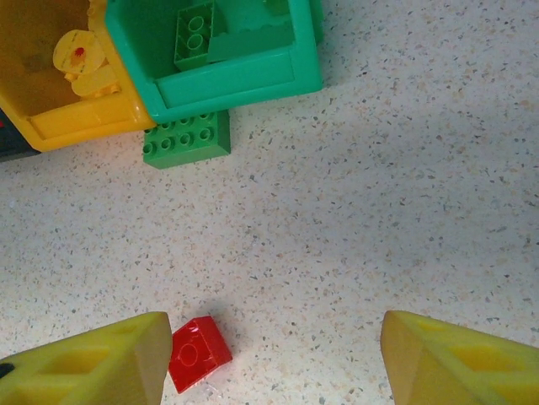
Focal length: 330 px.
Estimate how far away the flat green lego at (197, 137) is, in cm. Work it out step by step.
Real size: about 6.5 cm
Edge pixels: (143, 150), (229, 131)
Apparent size = sqrt((229 - 143)^2 + (150 - 131)^2) = 88 px
Distance from the camera = focal length * real size / apparent size = 330 * 6.5 / 88 = 24.4 cm
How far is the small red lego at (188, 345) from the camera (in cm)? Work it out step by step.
Real size: about 3.1 cm
Edge pixels: (178, 329), (207, 374)
Apparent size = sqrt((207 - 178)^2 + (374 - 329)^2) = 54 px
Distance from the camera = focal length * real size / apparent size = 330 * 3.1 / 54 = 18.9 cm
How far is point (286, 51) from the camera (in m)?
0.190
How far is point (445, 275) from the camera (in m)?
0.178
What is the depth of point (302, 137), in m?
0.225
